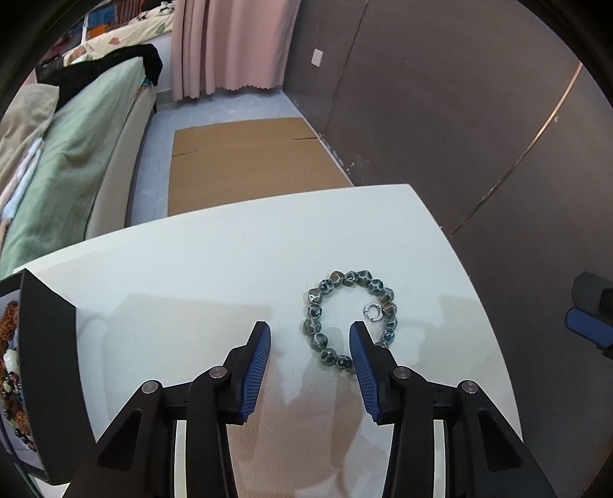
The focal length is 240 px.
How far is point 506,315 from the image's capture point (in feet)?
1.32

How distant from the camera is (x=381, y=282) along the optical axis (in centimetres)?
15.7

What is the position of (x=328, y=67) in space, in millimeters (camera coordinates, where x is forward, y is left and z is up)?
(774, -90, 889)

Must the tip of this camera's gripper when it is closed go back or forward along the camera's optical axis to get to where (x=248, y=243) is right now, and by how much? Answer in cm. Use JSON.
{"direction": "forward", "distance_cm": 2.7}

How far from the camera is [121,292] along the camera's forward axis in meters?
0.12

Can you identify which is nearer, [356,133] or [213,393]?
[213,393]

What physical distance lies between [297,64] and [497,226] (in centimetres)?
132.6

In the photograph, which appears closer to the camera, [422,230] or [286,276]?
[286,276]

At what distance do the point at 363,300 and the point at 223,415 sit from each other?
11.4 cm

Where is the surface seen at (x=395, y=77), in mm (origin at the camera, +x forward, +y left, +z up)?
(513, -266, 577)

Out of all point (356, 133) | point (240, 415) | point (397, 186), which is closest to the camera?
point (240, 415)

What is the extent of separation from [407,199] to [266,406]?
212 millimetres

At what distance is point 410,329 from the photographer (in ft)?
0.49

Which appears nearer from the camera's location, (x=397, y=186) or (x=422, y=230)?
(x=422, y=230)

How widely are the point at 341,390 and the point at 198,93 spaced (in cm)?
154.6

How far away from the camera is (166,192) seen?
0.71 m

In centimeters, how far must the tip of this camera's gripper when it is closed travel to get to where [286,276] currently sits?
3.8

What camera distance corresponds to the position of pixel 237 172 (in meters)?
0.81

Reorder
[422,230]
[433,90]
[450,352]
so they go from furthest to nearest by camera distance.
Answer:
1. [433,90]
2. [422,230]
3. [450,352]

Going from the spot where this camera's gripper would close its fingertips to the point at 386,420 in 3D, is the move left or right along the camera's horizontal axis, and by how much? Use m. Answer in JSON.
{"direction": "right", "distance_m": 0.026}

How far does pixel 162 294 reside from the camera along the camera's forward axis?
12.8cm

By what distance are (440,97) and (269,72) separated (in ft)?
3.73

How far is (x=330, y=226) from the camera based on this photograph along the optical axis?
0.582ft

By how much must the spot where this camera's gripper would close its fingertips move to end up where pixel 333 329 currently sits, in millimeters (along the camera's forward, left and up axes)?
(10, -16, -4)

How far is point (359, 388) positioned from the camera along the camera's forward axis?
0.414 ft

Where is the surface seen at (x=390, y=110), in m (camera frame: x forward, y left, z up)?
(0.589, -0.256, 0.488)
